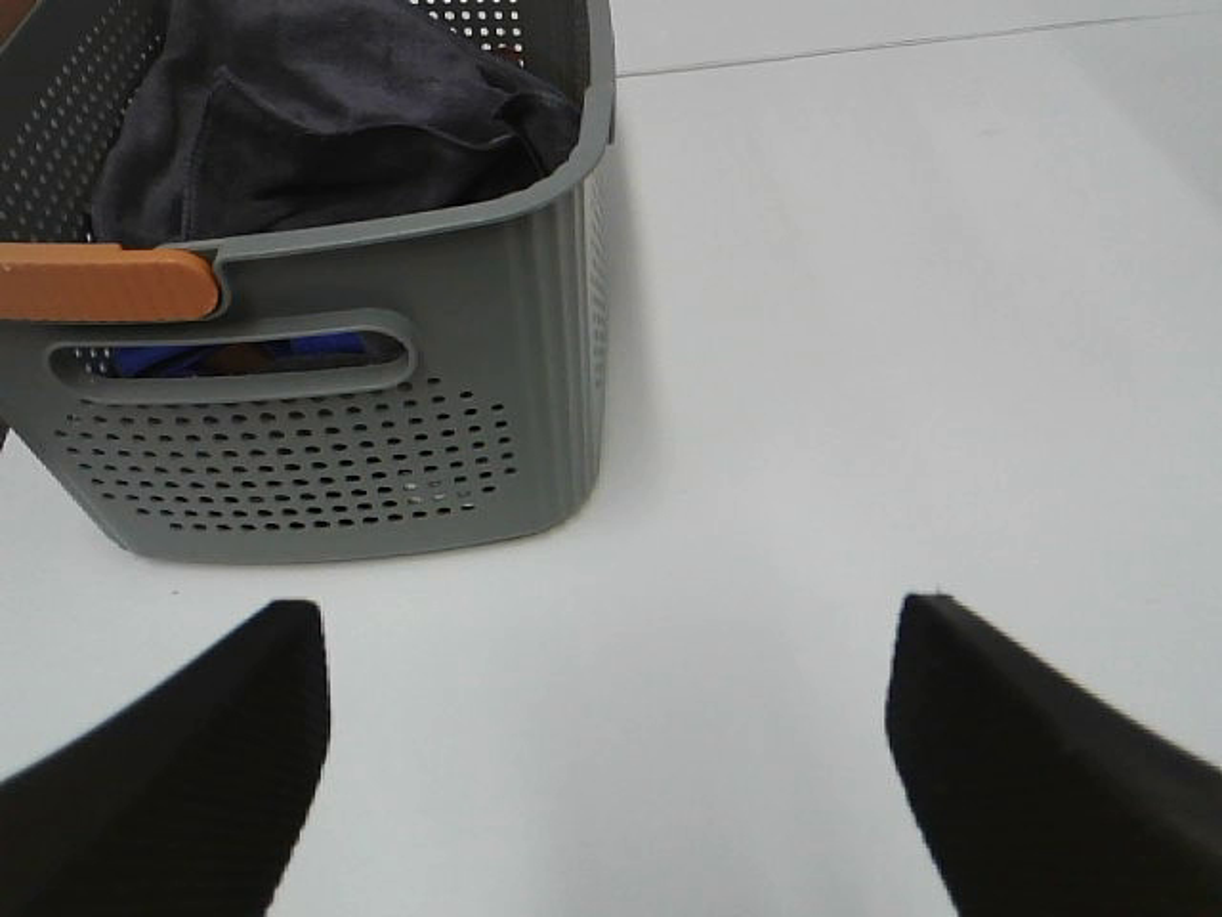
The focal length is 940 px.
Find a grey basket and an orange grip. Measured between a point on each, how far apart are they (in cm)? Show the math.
Grey basket: at (327, 461), depth ~ 36.3 cm
Orange grip: at (105, 285), depth ~ 27.9 cm
Gap in the image plane ~ 6.8 cm
Depth gap = 36.3 - 27.9 = 8.4 cm
Total distance = sqrt(gap in the image plane**2 + depth gap**2) = sqrt(6.8**2 + 8.4**2) = 10.8 cm
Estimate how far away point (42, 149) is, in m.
0.43
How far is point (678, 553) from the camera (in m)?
0.42
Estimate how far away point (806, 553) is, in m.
0.42
